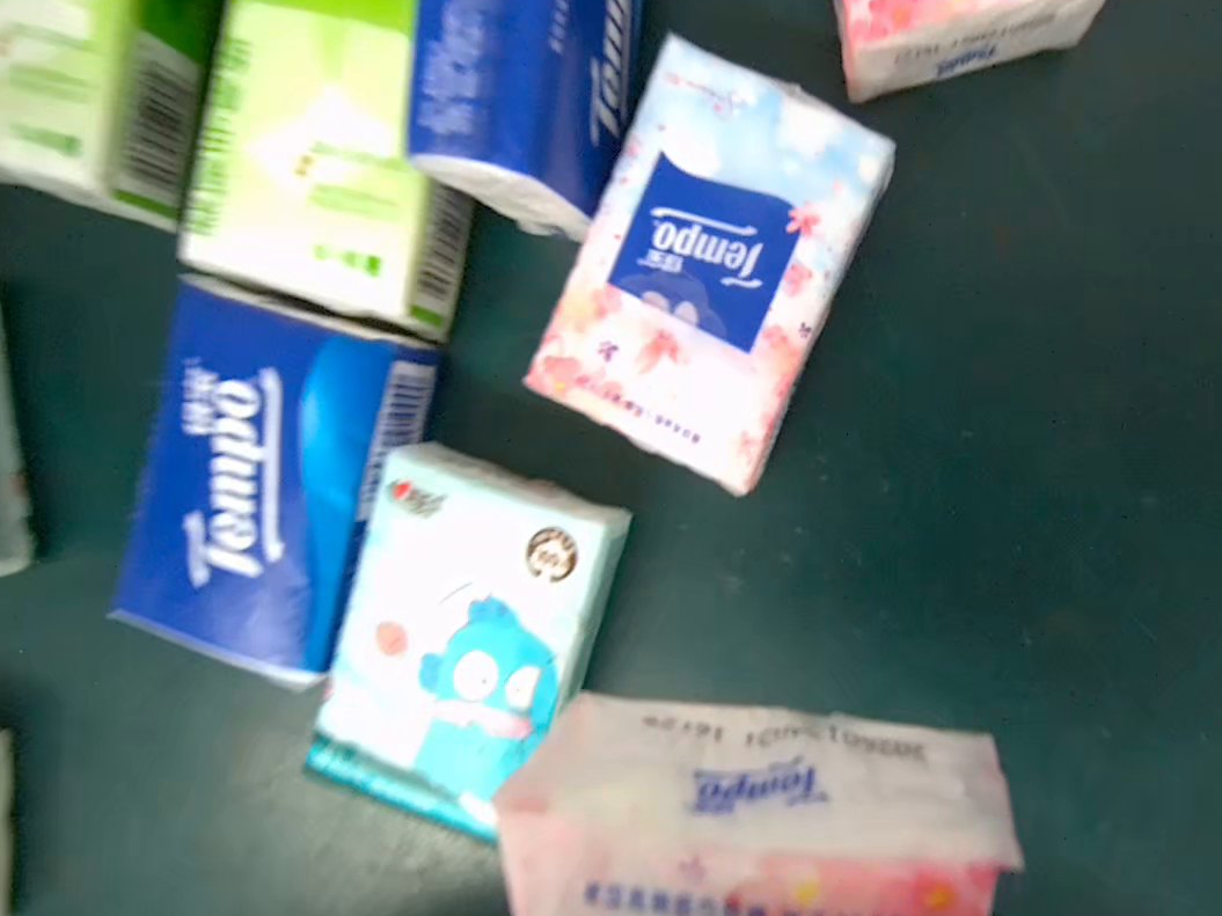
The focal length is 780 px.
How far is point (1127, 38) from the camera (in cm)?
18.9
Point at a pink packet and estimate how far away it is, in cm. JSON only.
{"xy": [755, 867], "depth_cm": 7.0}
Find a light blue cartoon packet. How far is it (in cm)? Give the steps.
Pixel: (485, 563)
Edge pixels: (404, 808), (514, 476)
Span in pixels = sqrt((514 - 404)**2 + (808 - 476)**2) = 350 px
True span ~ 7.5 cm
Distance from the camera = focal length * true span / span in pixels = 780 * 7.5 / 350 = 16.7 cm
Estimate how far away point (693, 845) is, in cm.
7.0
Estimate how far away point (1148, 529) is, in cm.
19.1
